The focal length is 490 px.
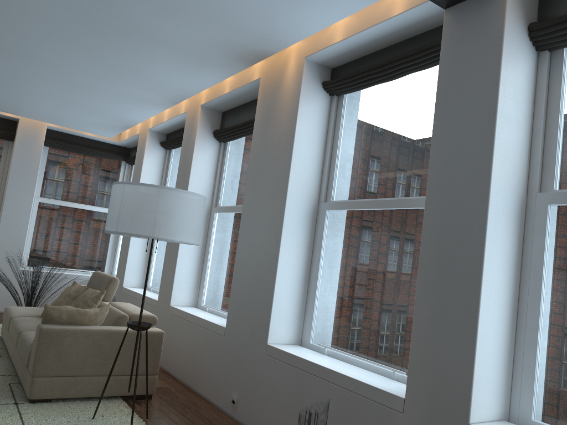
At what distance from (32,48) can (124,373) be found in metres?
3.12

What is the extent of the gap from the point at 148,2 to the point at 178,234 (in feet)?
5.40

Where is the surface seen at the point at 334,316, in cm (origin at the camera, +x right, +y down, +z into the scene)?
(38, 79, 371)

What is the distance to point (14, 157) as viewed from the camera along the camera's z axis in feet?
25.0

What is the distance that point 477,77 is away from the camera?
2597 millimetres

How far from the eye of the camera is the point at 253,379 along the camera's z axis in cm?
387

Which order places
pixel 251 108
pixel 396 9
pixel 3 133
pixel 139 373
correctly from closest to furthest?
pixel 396 9 → pixel 139 373 → pixel 251 108 → pixel 3 133

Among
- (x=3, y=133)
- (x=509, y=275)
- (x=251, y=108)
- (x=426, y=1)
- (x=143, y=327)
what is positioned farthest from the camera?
(x=3, y=133)

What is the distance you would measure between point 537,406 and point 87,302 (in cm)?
391

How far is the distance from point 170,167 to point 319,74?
377 centimetres

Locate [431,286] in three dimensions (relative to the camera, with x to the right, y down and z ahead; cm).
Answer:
(79, 40, 262)

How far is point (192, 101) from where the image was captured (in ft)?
19.6

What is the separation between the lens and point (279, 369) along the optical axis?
3.61m

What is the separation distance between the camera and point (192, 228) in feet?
11.6

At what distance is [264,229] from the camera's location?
410 cm

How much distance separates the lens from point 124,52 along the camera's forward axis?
4421 millimetres

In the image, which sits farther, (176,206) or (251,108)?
(251,108)

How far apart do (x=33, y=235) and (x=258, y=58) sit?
18.9ft

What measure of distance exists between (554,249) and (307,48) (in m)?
2.48

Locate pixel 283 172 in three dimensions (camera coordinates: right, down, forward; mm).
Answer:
(-2, -323, 4010)

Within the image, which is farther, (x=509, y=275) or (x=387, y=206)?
(x=387, y=206)

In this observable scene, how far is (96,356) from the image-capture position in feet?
13.0
